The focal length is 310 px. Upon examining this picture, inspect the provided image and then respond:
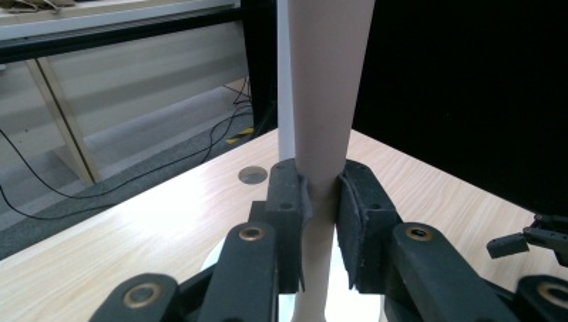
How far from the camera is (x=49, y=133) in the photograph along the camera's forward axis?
1271 mm

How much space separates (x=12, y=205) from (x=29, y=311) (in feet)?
3.965

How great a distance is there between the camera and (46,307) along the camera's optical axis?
1.113 feet

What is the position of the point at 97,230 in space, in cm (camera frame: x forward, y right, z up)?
(42.5, -25.6, -9.5)

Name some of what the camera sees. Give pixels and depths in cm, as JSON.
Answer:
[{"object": "handle", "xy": [322, 101], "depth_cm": 7.8}]

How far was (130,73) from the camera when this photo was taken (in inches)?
56.66

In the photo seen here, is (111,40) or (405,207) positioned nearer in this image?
(405,207)

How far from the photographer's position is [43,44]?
0.807m

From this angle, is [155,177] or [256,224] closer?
[256,224]

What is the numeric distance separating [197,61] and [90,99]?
1.899ft

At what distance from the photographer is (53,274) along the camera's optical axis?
0.370 m

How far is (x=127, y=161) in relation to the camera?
1666 millimetres

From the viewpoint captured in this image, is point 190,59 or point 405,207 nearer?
point 405,207

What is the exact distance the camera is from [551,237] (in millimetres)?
325

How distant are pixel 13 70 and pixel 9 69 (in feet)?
0.038

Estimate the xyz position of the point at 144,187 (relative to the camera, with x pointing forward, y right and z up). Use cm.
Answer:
(151.9, -68.3, -12.9)

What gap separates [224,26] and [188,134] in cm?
66.7

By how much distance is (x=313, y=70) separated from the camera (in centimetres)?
7.3
